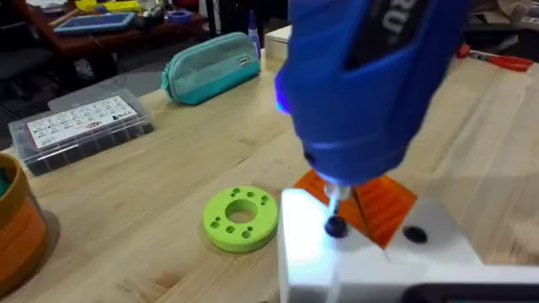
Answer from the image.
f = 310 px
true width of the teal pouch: 10.4 cm
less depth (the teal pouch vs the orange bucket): the orange bucket
